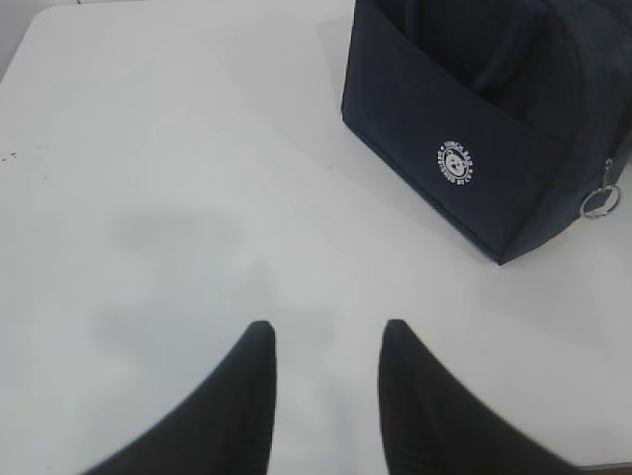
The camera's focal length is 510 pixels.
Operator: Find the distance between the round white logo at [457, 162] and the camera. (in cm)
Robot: Around 29.3 cm.
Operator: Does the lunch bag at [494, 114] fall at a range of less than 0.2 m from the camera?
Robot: No.
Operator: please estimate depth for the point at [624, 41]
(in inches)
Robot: It's 8.0 in away.
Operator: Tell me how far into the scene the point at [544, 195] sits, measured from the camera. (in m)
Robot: Somewhere near 0.252 m.
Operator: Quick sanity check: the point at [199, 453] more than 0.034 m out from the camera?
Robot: Yes.
